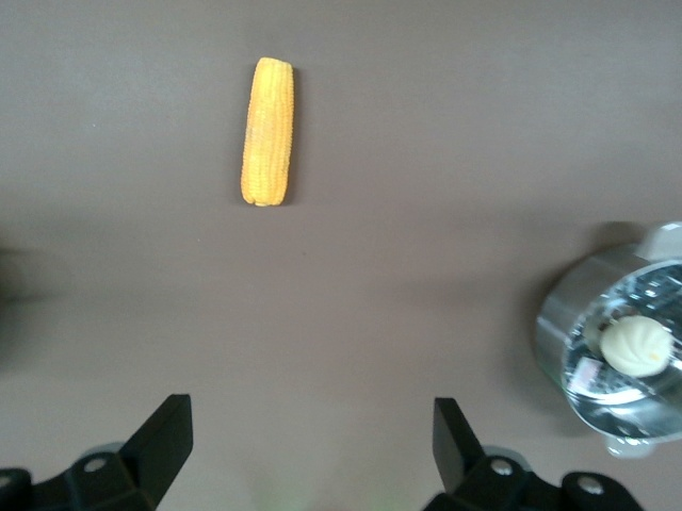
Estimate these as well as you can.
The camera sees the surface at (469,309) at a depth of 54.4 centimeters.
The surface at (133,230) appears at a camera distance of 50.7 centimeters.
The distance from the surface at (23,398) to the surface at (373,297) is 51.3 centimeters.
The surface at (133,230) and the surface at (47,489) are 45.3 centimeters apart.
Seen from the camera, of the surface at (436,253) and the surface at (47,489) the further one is the surface at (436,253).
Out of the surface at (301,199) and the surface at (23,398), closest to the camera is the surface at (301,199).
